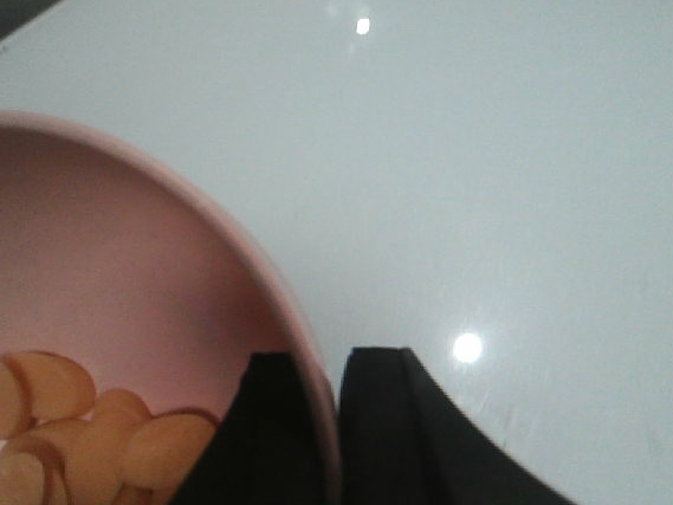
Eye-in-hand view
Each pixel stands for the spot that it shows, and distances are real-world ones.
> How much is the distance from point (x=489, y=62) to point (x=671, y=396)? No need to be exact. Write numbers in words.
Twenty-nine centimetres
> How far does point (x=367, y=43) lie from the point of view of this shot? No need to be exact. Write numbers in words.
Fifty-two centimetres
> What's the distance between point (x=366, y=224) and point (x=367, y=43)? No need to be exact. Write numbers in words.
Twenty-one centimetres
